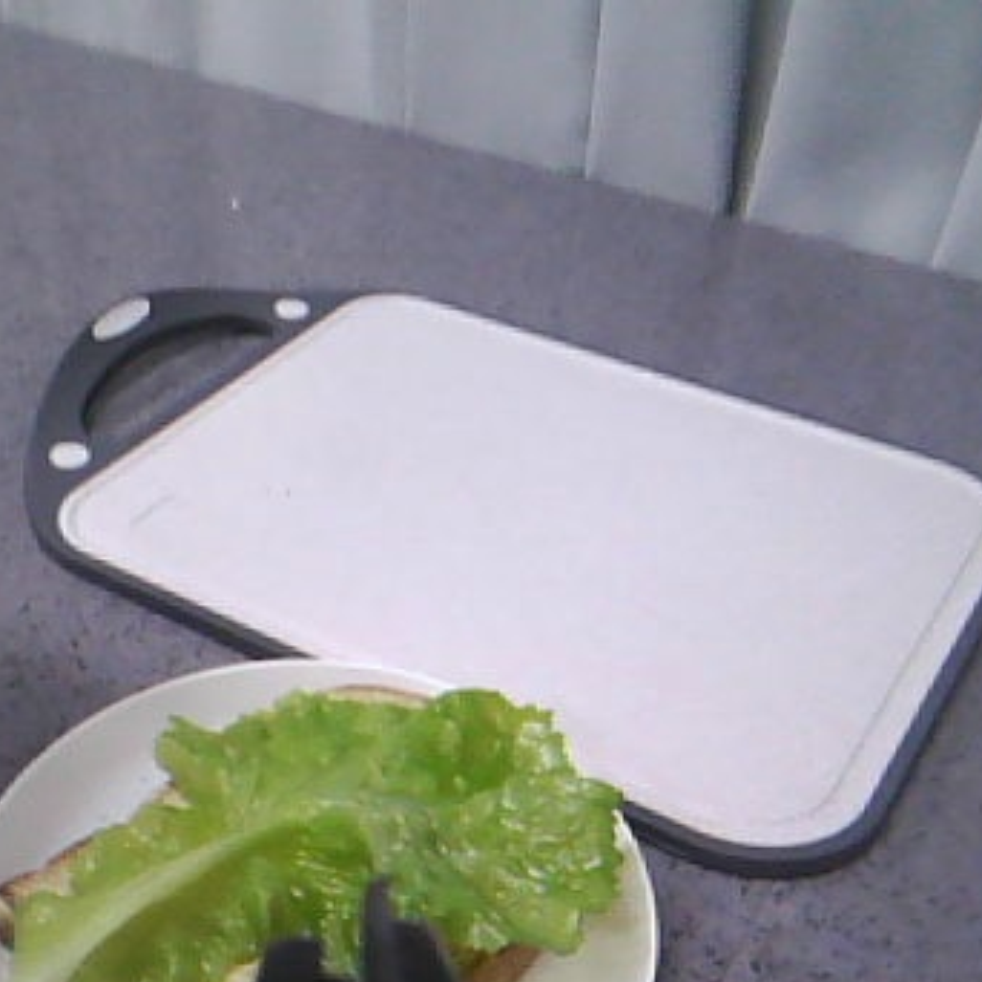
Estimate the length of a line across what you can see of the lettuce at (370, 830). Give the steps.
Physical size ≈ 14.2 cm
Edges: (72, 873), (618, 796)
Apparent size = sqrt((618 - 72)^2 + (873 - 796)^2) = 551 px
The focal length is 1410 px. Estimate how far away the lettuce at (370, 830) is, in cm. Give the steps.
Distance = focal length * physical size / apparent size = 1410 * 14.2 / 551 = 36.3 cm
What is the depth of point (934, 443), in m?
0.593
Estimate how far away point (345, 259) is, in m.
0.715
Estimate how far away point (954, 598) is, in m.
0.500
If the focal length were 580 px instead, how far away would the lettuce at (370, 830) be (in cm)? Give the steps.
Distance = focal length * physical size / apparent size = 580 * 14.2 / 551 = 14.9 cm
